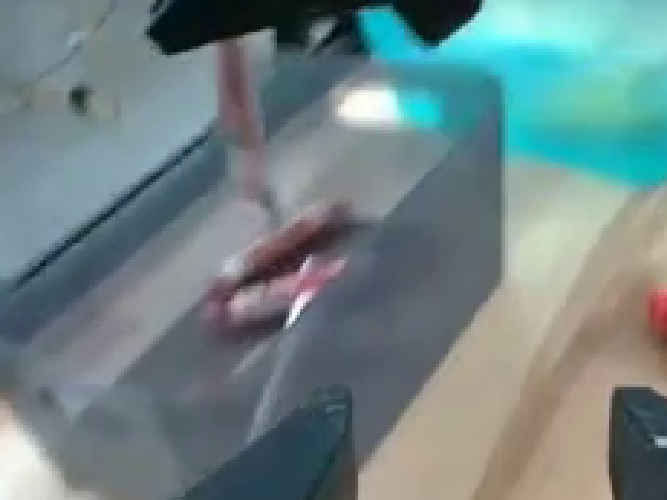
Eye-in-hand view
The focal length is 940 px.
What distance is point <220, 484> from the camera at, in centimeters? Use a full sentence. The distance from the camera to point <220, 484> comes out to 7.9 cm.
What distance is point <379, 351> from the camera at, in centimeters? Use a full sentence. The distance from the camera to point <379, 351> comes out to 31.6 cm.
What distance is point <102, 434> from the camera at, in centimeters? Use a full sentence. The distance from the camera to point <102, 434> comes out to 29.9 cm.
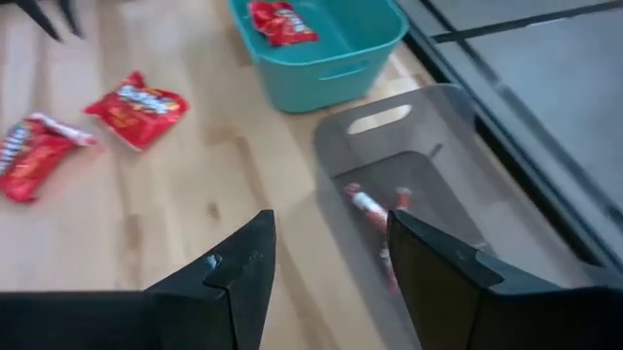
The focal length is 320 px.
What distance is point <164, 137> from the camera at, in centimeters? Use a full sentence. The distance from the camera to point <164, 137> comes out to 31.0 cm.
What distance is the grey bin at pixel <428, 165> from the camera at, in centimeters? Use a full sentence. The distance from the camera to the grey bin at pixel <428, 165> comes out to 30.7 cm.
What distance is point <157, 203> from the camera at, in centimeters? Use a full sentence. The distance from the camera to point <157, 203> comes out to 27.5 cm.
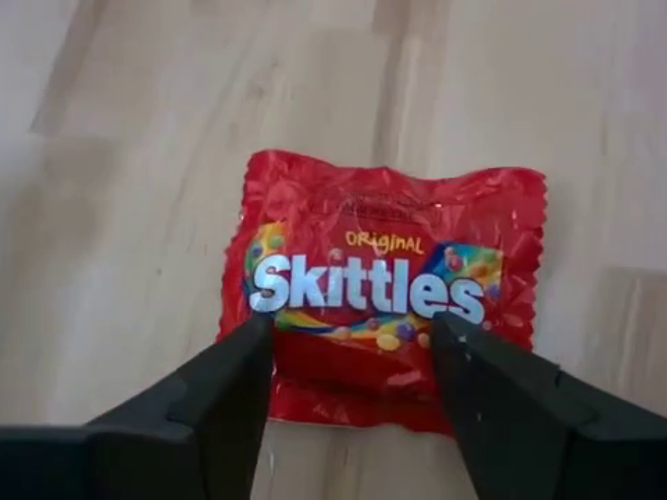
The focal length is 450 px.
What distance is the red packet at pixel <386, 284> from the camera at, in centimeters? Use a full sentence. The distance from the camera to the red packet at pixel <386, 284> comes out to 10.9 cm.
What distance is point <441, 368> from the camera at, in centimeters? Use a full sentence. The distance from the camera to point <441, 368> comes out to 10.1 cm.
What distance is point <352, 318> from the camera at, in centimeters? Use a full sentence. The distance from the camera to point <352, 318> comes out to 10.7 cm.
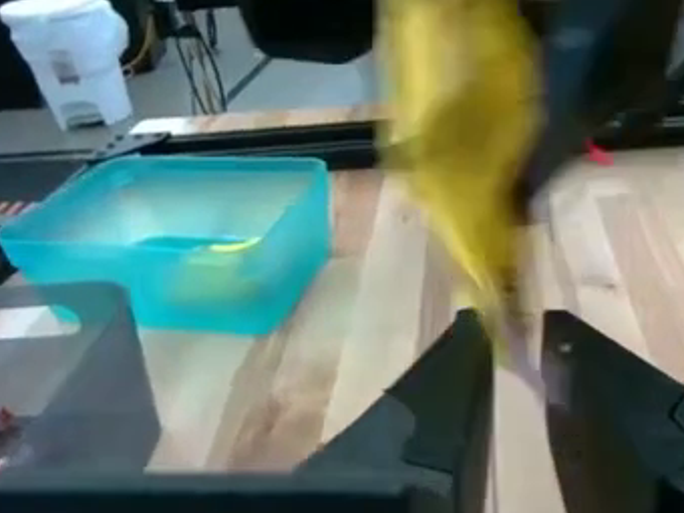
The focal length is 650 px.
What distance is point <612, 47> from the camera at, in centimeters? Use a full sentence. The distance from the camera to point <612, 47> comes out to 12.7 cm.
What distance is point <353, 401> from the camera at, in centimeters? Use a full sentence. The distance from the camera to point <353, 401> comes out to 35.6 cm.
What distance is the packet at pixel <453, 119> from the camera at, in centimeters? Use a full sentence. The distance from the camera to the packet at pixel <453, 119> comes out to 8.8 cm.
